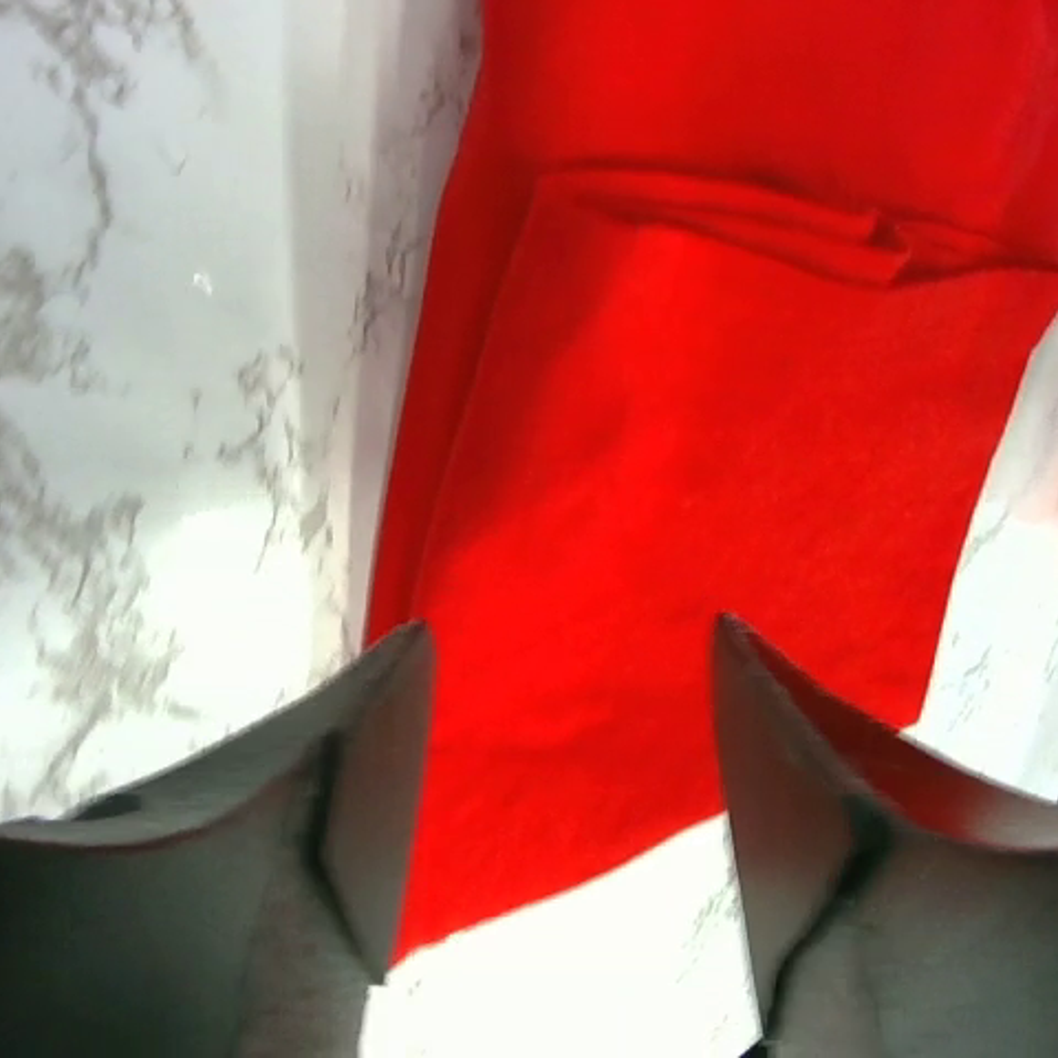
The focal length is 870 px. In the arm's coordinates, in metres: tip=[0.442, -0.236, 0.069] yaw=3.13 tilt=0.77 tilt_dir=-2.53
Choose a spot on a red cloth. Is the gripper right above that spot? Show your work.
Red cloth: pixel (719, 362)
Spot straight below the gripper: (444, 552)
Offset right in the picture ≈ 0.072 m
Offset up in the picture ≈ 0.029 m
Picture right, in the arm's axes = (cos(yaw), sin(yaw)) = (cos(3.13), sin(3.13)) = (-1.000, 0.012)
Picture up, in the arm's axes = (-sin(yaw), cos(yaw)) = (-0.012, -1.000)
Move = offset right × picture right + offset up × picture up = 0.072 × (-1.000, 0.012) + 0.029 × (-0.012, -1.000) = (-0.072, -0.028) m
Target = tip + move = (0.442, -0.236) + (-0.072, -0.028) = (0.370, -0.264) m
Length of the move = √((-0.072)² + (-0.028)²) = 0.077 m
Lined up (within 0.02 m)? 0.077 ≥ 0.02, so no
